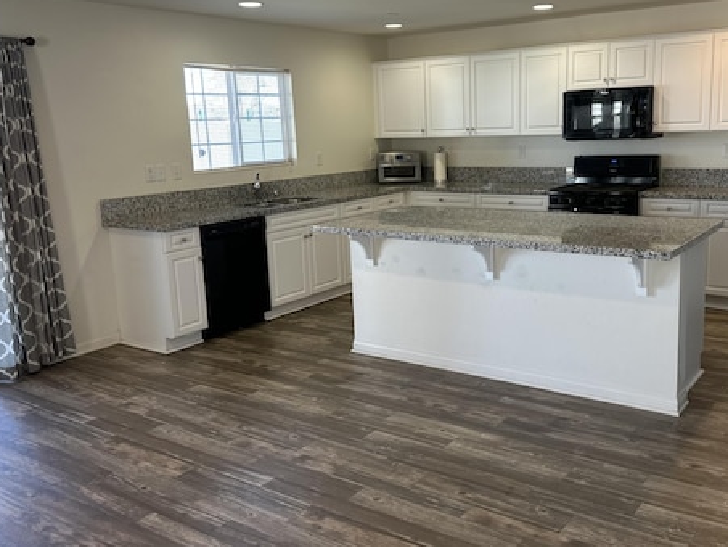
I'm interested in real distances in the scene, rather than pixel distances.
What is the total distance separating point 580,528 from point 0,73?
13.7 ft

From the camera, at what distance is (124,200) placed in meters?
5.22

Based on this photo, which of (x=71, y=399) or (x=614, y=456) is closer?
(x=614, y=456)

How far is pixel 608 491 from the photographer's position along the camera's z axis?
2.82m

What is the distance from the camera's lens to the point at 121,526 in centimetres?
285

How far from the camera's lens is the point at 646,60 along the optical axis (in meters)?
5.45

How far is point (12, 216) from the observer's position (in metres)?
4.52

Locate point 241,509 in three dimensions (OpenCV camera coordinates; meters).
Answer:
(-0.49, 0.96, 2.91)

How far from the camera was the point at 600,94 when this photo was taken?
5.64 m

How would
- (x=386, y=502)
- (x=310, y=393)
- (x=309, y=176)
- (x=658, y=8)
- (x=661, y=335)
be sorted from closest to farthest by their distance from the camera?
(x=386, y=502) → (x=661, y=335) → (x=310, y=393) → (x=658, y=8) → (x=309, y=176)

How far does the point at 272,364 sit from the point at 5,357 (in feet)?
5.48

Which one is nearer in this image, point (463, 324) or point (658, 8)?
point (463, 324)

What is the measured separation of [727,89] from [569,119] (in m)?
1.27

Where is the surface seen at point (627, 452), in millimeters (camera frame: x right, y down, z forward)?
(1210, 821, 3122)

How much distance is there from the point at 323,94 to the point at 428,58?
1096 millimetres

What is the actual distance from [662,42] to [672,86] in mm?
358

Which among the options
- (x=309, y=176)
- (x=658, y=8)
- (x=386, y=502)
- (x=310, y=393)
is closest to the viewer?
(x=386, y=502)

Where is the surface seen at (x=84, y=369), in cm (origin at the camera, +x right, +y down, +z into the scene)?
(-185, 63, 477)

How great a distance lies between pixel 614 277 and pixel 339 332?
7.67 ft

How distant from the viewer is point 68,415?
4.00m

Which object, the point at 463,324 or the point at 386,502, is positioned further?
the point at 463,324

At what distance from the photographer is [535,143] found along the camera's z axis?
21.5 ft

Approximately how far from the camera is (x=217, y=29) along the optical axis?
570cm
